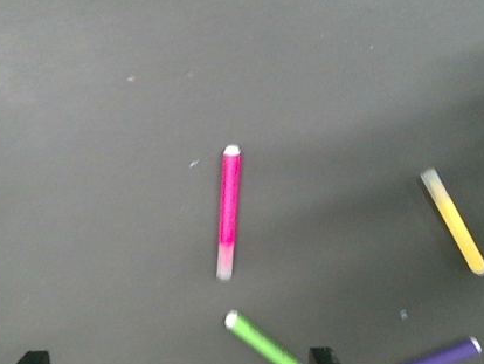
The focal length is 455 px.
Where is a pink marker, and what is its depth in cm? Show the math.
Pixel: (229, 214)
Edges: (225, 280), (232, 145)
Size in the image = sqrt((232 - 225)**2 + (280 - 145)**2) = 135 px
True size ~ 14.1 cm
Distance = focal length * true size / size in the image = 455 * 14.1 / 135 = 47.5 cm
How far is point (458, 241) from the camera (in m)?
0.481
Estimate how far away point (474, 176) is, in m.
0.470
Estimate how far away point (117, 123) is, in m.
0.428
